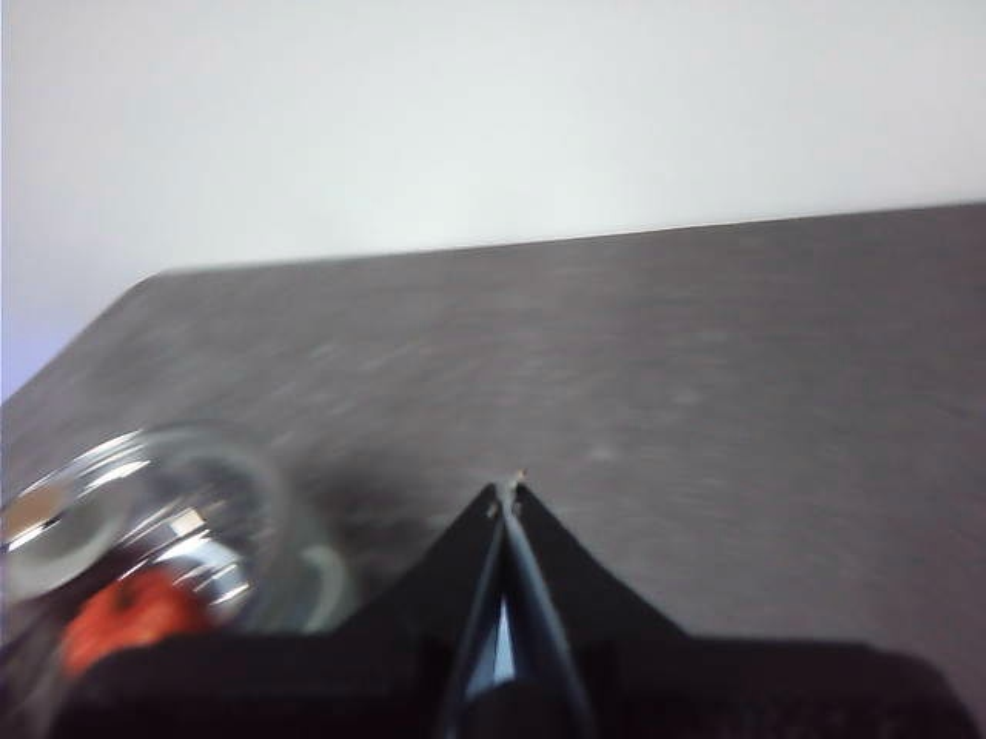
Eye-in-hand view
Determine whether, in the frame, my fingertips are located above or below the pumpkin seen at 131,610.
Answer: Above
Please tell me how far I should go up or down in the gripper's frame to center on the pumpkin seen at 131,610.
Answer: Down: 21.2cm
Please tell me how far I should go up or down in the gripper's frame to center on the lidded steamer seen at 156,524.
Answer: Down: 21.0cm
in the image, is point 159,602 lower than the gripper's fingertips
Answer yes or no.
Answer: Yes
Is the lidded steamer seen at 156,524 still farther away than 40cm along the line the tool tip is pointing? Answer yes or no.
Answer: No
